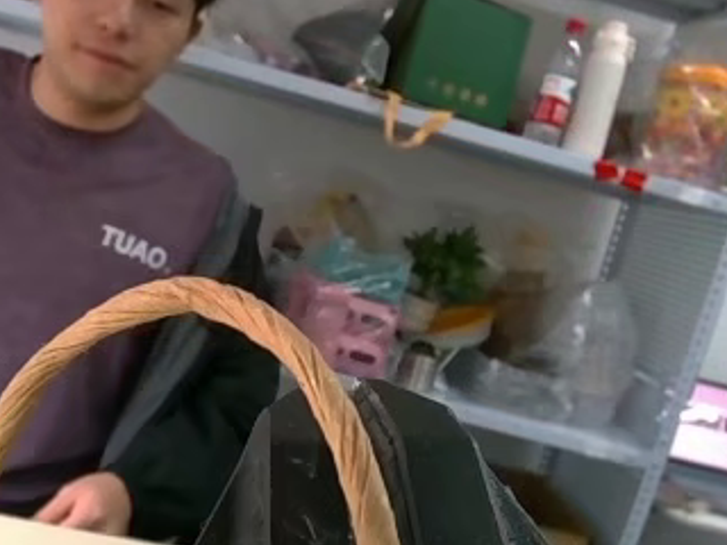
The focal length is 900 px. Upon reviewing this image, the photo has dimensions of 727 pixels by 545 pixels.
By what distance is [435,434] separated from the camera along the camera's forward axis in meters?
0.078

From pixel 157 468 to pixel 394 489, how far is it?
0.835 m

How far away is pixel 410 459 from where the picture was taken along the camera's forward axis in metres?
0.074

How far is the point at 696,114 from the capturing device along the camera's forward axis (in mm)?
1663

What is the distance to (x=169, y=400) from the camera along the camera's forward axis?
0.881 m

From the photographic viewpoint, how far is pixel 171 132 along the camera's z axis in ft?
3.045

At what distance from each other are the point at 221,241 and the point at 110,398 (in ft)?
0.650

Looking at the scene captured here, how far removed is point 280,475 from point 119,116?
86.7cm

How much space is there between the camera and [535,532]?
0.071m

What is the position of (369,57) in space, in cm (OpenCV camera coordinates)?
(0.5, -36.0, 156.3)

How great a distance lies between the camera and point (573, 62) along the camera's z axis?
1629mm

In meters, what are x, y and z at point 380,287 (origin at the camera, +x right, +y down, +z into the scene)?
(0.027, 0.028, 1.642)

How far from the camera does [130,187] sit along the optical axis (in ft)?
2.909

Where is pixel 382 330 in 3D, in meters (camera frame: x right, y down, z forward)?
(0.032, 0.106, 1.642)

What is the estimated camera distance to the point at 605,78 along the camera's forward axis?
1.615m

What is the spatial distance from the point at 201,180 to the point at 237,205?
51 millimetres

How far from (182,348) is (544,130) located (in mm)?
919
